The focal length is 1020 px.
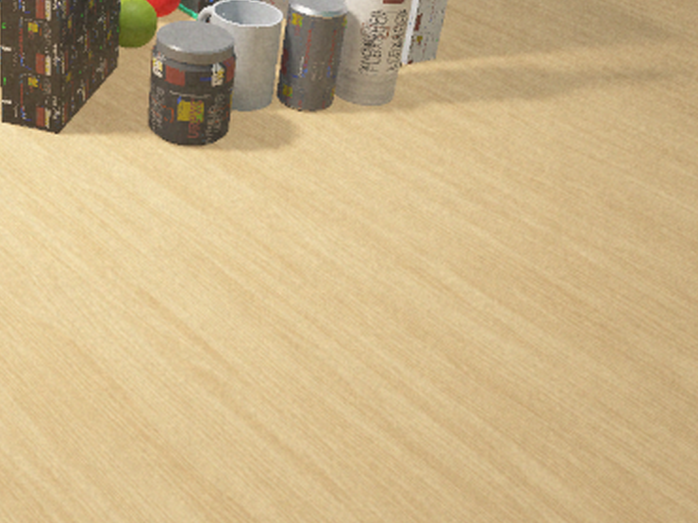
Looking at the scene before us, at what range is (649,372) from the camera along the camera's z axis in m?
0.858

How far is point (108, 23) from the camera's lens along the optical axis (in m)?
1.095

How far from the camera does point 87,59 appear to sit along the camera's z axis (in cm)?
105.4

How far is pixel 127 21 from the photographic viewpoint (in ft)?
3.837

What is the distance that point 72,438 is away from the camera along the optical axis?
2.287 ft

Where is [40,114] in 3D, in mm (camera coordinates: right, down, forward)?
(-313, -149, 1009)

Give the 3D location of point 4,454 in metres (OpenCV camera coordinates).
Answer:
(-0.228, 0.127, 0.677)

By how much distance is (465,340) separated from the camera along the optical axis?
85.3 cm

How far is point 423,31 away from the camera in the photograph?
127.8 centimetres

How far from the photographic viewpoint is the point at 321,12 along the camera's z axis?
1.074m

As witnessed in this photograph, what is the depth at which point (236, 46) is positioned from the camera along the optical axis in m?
1.077
